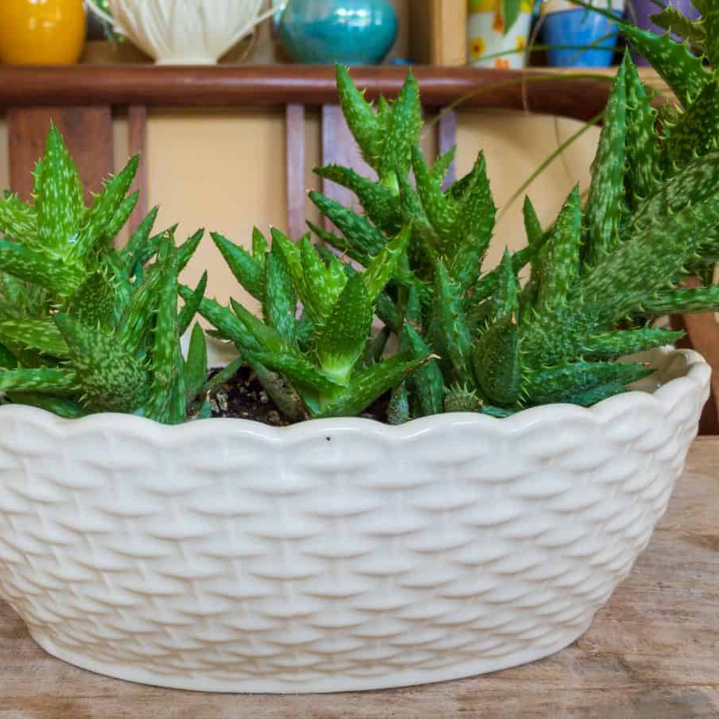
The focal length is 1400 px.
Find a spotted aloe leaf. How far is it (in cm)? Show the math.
Position in the image: (607, 176)
Opposite edges: (594, 262), (623, 66)
Size in the image = √((623 - 594)² + (262 - 66)²) = 198 px
Real size ≈ 7.0 cm
Depth = focal length × real size / size in the image = 1400 × 7.0 / 198 = 49.5 cm
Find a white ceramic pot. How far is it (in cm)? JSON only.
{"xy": [307, 534], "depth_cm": 45.7}
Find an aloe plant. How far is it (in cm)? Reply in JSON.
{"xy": [81, 302], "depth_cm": 46.8}
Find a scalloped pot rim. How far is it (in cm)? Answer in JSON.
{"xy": [293, 433], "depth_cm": 44.7}
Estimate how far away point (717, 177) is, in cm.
47.1
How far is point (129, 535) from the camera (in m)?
0.468
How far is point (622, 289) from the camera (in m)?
0.479
